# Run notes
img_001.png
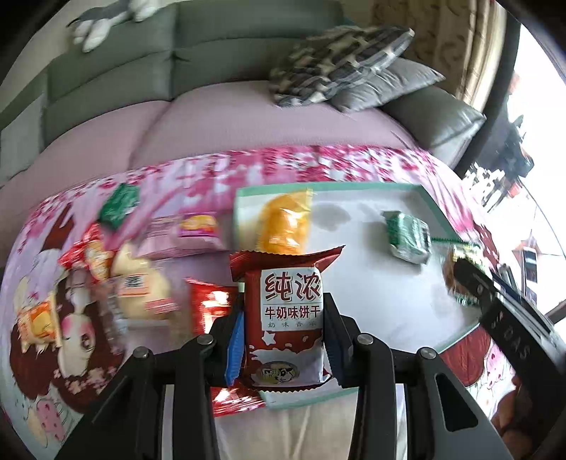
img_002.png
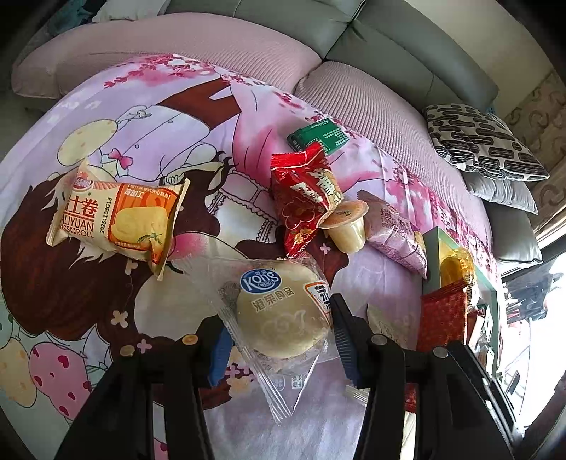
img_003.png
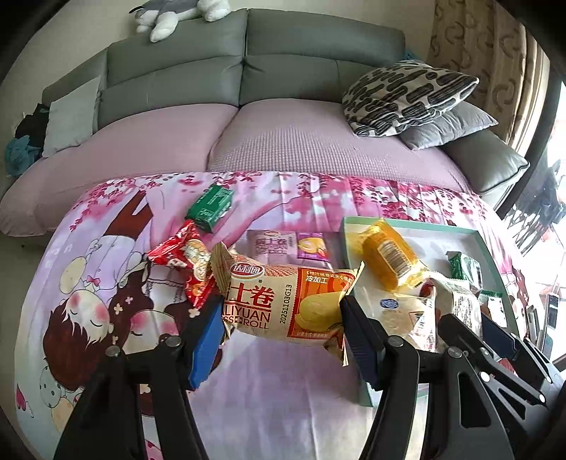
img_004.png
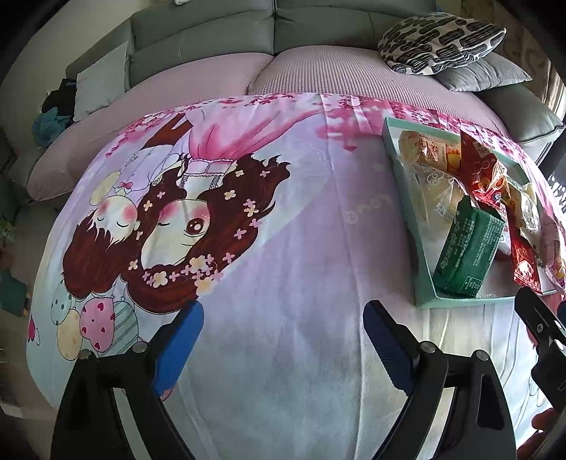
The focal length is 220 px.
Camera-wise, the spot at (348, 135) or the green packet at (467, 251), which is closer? green packet at (467, 251)
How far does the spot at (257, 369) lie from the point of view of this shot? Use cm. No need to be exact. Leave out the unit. 14
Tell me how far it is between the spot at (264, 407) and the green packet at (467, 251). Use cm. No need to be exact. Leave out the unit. 18
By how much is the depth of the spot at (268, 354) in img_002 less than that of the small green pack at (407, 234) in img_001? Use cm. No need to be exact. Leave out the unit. 14
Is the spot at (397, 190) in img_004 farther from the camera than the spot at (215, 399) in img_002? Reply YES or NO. YES
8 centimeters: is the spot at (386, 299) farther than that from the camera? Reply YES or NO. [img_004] YES
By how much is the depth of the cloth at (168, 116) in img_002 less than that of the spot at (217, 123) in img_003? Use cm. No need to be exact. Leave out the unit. 45
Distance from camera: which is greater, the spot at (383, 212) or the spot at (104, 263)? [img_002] spot at (383, 212)
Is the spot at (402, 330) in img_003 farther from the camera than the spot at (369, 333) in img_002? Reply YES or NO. YES
